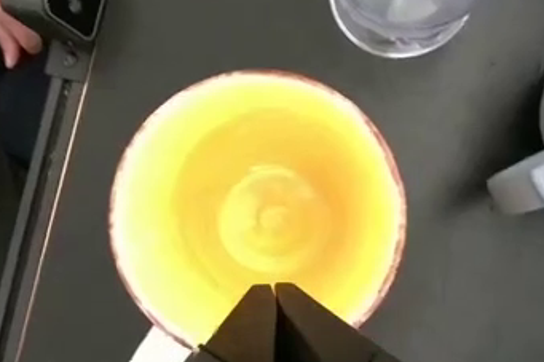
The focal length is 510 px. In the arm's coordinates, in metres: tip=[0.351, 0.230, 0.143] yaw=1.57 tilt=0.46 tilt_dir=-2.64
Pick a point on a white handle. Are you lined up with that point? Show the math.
White handle: pixel (163, 354)
Where the gripper would land: (313, 264)
Offset right in the picture ≈ -0.045 m
Offset up in the picture ≈ -0.026 m
Picture right, in the arm's axes = (cos(yaw), sin(yaw)) = (cos(1.57), sin(1.57)) = (0.001, 1.000)
Picture up, in the arm's axes = (-sin(yaw), cos(yaw)) = (-1.000, 0.001)
Move = offset right · picture right + offset up · picture up = -0.045 · (0.001, 1.000) + (-0.026) · (-1.000, 0.001) = (0.026, -0.045) m
Target = tip + move = (0.351, 0.230) + (0.026, -0.045) = (0.377, 0.185) m
Length of the move = √(0.026² + (-0.045)²) = 0.052 m
Lined up (within 0.02 m)? 0.052 ≥ 0.02, so no
